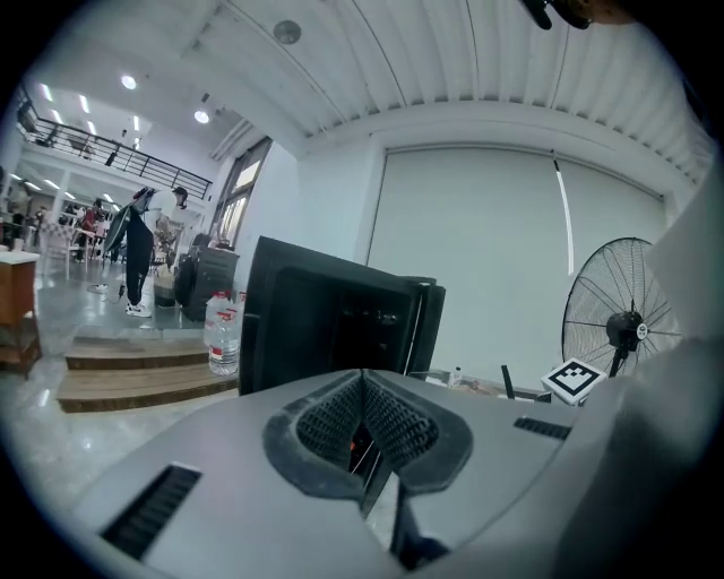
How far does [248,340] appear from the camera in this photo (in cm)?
21.6

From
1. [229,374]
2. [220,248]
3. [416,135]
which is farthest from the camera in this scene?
[220,248]

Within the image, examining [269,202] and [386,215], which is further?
[269,202]

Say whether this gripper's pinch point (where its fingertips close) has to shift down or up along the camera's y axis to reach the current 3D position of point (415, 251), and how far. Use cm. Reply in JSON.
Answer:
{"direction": "up", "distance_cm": 38.6}

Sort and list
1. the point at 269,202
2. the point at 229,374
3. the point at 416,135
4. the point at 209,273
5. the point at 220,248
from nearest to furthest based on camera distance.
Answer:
the point at 229,374
the point at 416,135
the point at 209,273
the point at 220,248
the point at 269,202

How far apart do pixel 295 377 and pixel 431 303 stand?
518 mm

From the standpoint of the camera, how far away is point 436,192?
146.7 cm

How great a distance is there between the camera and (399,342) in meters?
0.424

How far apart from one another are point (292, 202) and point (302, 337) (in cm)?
207.0

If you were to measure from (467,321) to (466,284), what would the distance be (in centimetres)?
30.7

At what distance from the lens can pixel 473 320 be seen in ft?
4.035

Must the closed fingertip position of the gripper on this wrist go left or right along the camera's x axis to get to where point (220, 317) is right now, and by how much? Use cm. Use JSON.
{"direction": "left", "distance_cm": 120.4}

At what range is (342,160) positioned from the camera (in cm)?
174.3

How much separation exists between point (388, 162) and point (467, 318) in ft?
6.145

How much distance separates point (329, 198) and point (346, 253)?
729 mm

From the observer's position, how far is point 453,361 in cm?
125.4

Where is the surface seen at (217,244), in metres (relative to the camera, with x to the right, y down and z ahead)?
(-1.958, -0.590, 1.899)

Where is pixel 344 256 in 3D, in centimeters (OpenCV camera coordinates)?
(-15.7, -29.2, 154.3)

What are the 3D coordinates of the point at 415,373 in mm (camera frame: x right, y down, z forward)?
(135, 215, 392)

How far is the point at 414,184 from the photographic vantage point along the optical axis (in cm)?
157.1

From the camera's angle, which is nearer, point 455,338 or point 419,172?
point 455,338

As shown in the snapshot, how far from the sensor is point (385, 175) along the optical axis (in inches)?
68.20

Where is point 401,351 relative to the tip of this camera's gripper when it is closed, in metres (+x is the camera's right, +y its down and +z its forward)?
(0.093, 0.109, 0.310)

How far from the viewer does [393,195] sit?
5.464ft

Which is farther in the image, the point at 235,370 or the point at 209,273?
the point at 209,273

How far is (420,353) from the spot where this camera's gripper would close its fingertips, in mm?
333

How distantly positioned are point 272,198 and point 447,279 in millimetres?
2643
